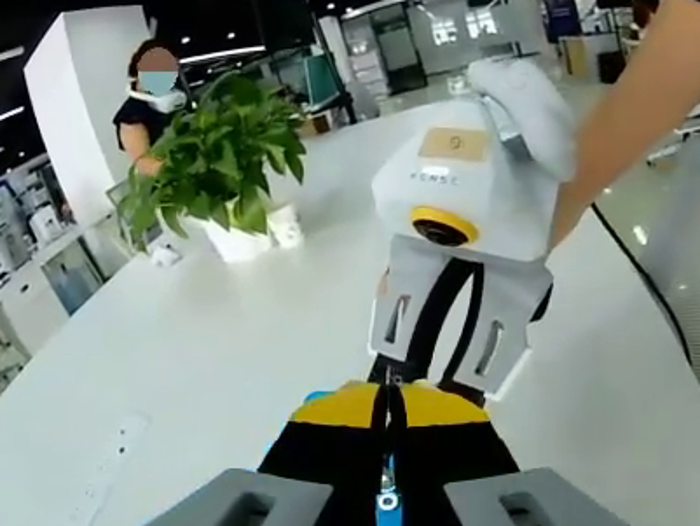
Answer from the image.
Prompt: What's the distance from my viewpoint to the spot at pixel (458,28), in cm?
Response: The camera is 434.6 centimetres from the spot at pixel (458,28).

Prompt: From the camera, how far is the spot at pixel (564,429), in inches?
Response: 9.0 inches.

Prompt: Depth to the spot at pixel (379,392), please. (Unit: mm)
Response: Its depth is about 111 millimetres.

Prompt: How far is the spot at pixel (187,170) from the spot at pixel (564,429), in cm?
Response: I'd say 59.8 centimetres.

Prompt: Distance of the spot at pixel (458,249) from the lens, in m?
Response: It's roughly 0.169 metres from the lens.

